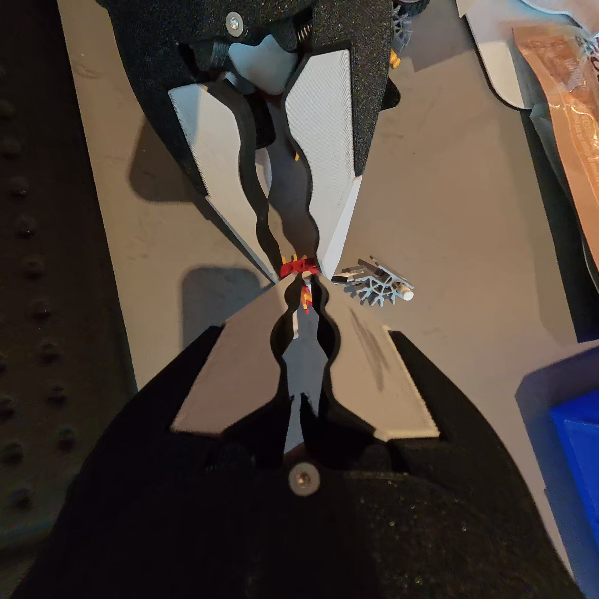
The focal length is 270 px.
Assess if point (x=462, y=34) is at a larger distance from the camera than point (x=331, y=412). Write 1 for yes and 0 for no.
Answer:
1
Estimate the distance from the camera to point (x=92, y=312).
Answer:
about 6 in
Farther one, point (x=153, y=555) or point (x=28, y=156)?
Answer:
point (x=28, y=156)
For this image, determine the depth of point (x=138, y=22).
Answer:
about 4 in
